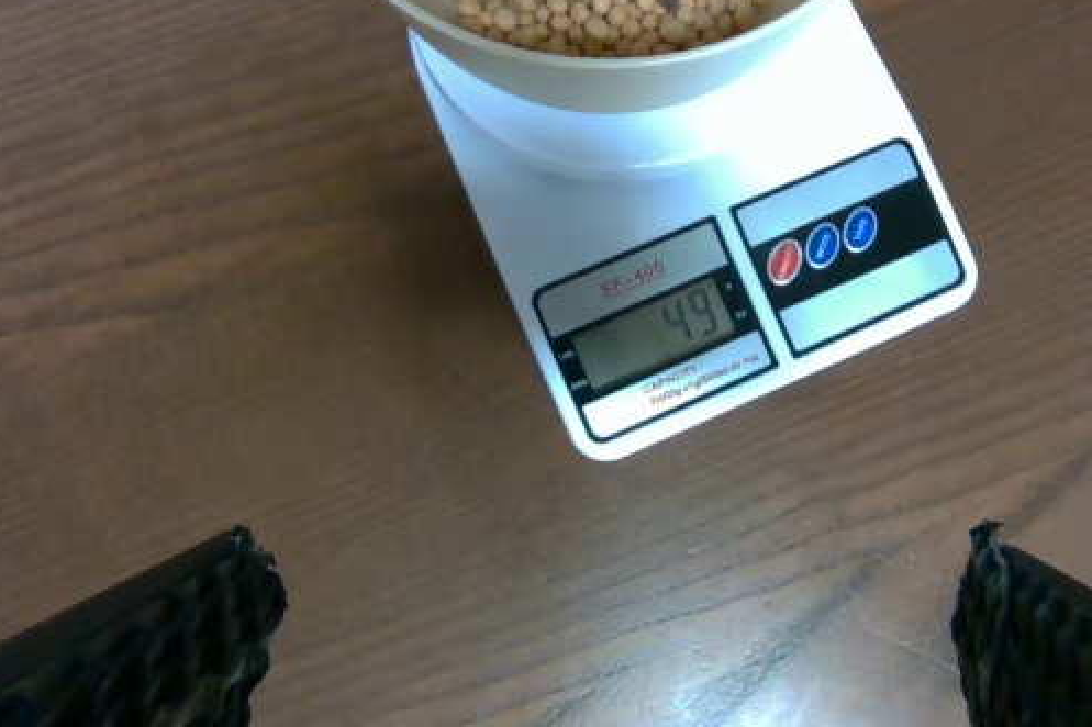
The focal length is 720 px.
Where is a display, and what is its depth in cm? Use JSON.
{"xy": [684, 321], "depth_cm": 24.1}
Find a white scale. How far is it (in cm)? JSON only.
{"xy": [728, 236], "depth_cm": 24.3}
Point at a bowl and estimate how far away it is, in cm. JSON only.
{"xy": [625, 80], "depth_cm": 17.1}
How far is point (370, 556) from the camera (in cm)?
24.5
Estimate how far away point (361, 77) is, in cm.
27.0
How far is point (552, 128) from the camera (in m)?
0.23
